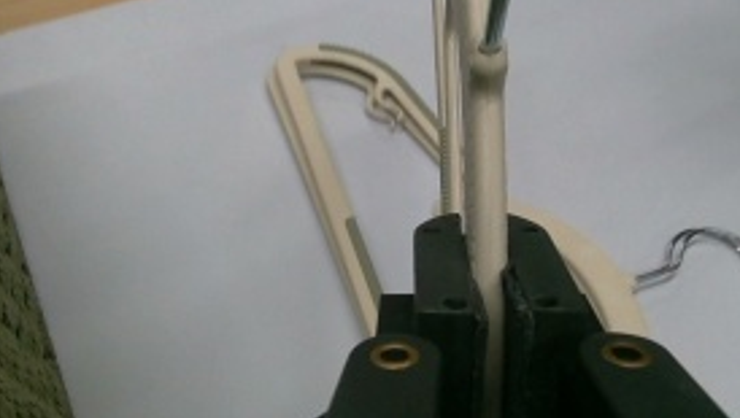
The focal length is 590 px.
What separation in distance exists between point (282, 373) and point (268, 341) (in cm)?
1.7

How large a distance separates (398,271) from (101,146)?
0.180m

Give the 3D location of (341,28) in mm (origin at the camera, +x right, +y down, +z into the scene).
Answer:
(-19, -124, 410)

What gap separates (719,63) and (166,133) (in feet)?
1.227

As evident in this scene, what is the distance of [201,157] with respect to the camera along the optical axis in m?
0.332

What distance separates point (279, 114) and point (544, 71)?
7.00 inches

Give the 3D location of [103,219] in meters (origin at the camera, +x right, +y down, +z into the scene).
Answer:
(-0.133, 0.006, 0.304)

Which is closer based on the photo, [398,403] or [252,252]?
[398,403]

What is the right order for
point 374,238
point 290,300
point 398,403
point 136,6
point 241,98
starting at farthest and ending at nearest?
point 136,6 > point 241,98 > point 374,238 > point 290,300 > point 398,403

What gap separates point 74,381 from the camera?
25.2 cm

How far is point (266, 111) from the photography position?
0.356m

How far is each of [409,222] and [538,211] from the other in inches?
2.79

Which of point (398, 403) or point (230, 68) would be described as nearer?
point (398, 403)

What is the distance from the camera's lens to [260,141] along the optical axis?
1.118 ft

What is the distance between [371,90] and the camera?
36.6 centimetres

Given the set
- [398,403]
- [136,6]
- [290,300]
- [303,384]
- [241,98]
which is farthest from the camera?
[136,6]

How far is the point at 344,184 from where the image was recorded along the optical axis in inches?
12.73

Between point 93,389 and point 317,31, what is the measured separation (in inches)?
10.37

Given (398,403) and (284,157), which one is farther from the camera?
(284,157)

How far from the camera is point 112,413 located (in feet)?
0.799

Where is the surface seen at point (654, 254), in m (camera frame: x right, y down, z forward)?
(0.151, 0.024, 0.299)

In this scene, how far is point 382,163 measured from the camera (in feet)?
1.096

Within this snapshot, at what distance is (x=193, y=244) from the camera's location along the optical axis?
0.296 meters
